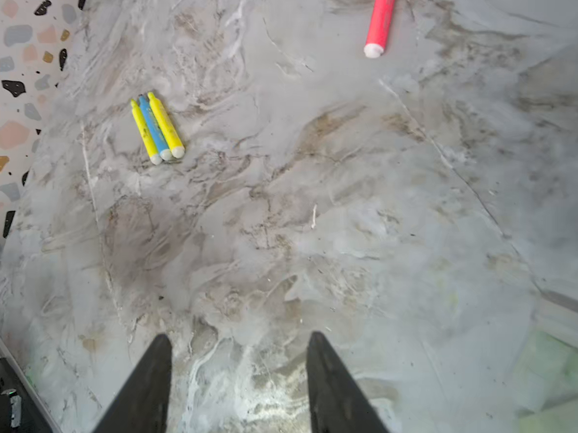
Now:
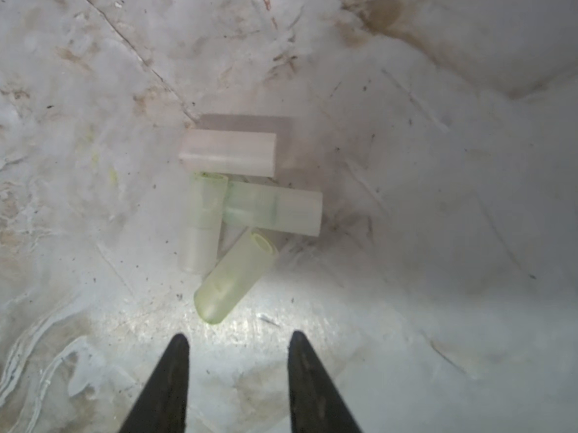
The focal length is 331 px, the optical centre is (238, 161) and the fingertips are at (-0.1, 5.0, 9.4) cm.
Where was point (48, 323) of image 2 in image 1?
[361, 375]
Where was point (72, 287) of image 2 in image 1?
[390, 360]
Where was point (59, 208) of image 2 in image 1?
[397, 302]
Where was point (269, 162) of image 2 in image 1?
out of view
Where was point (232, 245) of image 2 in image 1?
[563, 402]
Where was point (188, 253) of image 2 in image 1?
[520, 389]
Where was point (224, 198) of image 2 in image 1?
[565, 363]
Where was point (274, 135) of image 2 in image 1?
out of view
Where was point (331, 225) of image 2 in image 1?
out of view
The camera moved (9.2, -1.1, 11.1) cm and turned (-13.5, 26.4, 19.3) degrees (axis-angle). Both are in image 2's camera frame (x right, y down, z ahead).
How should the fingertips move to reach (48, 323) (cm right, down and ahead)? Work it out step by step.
Same point in image 1: (361, 375)
Lens distortion: small
Without the rotation = (361, 375) rotated by (13.5, -26.4, -19.3) degrees = (241, 246)
Disparity in x = 241 - 48 = 193 px
Pixels from centre = 241 - 238 = 3 px
Depth = (focal length * move right - pixels from centre * move ahead) / disparity = (331 * 9.2 - 3 * 11.1) / 193 = (3045.2 - 33.3) / 193 = 3011.9 / 193 = 15.6 cm
Right of the camera ~ -9.0 cm
Down from the camera ~ 7.1 cm
From the fingertips = (right, down, depth) - fingertips = (-9.0, 7.1, 15.6) - (-0.1, 5.0, 9.4) = (-8.9, 2.1, 6.2) cm
Between the fingers? no
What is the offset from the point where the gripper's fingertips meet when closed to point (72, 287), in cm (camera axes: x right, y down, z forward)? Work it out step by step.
Same point in image 1: (390, 360)
Lens distortion: small
Without the rotation = (390, 360) rotated by (13.5, -26.4, -19.3) degrees = (258, 225)
Disparity in x = 258 - 72 = 186 px
Pixels from centre = 258 - 238 = 20 px
Depth = (focal length * move right - pixels from centre * move ahead) / disparity = (331 * 9.2 - 20 * 11.1) / 186 = (3045.2 - 222) / 186 = 2823.2 / 186 = 15.2 cm
Right of the camera ~ -7.6 cm
Down from the camera ~ 5.4 cm
From the fingertips = (right, down, depth) - fingertips = (-7.6, 5.4, 15.2) - (-0.1, 5.0, 9.4) = (-7.5, 0.4, 5.8) cm
Between the fingers? no
